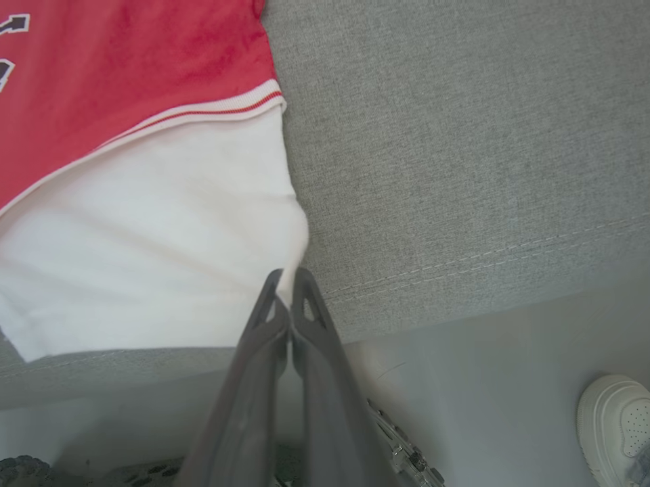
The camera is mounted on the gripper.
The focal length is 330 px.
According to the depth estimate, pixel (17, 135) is 16 centimetres from the camera.
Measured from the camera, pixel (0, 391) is 18 centimetres away.
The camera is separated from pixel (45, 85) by 17 centimetres.
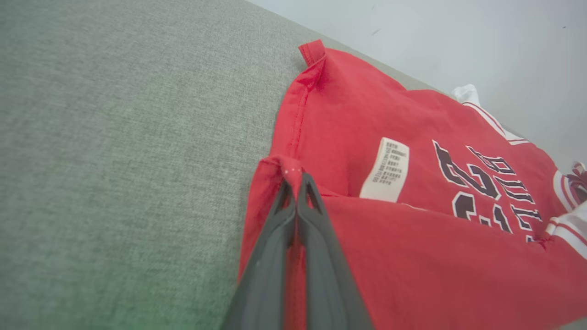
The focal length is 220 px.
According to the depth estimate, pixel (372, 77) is 20 centimetres from the camera.
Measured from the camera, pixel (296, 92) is 16 centimetres away.
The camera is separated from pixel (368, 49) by 48 centimetres.
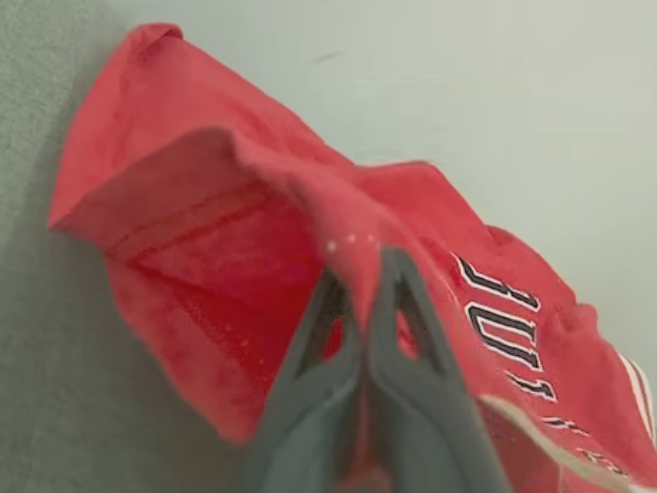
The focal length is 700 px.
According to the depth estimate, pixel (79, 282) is 20 centimetres from the camera.
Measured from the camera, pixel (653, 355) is 82 centimetres away.
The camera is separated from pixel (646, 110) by 58 centimetres.
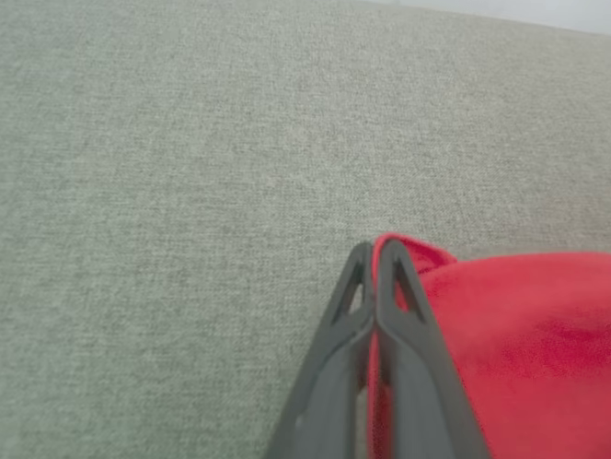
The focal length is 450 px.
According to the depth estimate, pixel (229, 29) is 22 centimetres from the camera.
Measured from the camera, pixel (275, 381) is 12 centimetres away.
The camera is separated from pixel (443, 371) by 7 centimetres.
